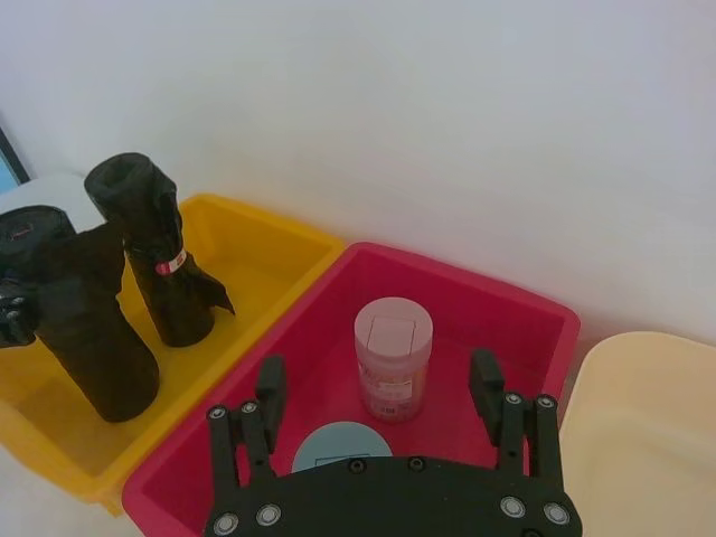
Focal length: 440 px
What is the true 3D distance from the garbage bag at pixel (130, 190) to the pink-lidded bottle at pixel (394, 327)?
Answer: around 18.3 centimetres
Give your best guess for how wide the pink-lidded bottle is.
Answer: around 4.3 centimetres
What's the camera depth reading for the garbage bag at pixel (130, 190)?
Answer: around 26.9 centimetres
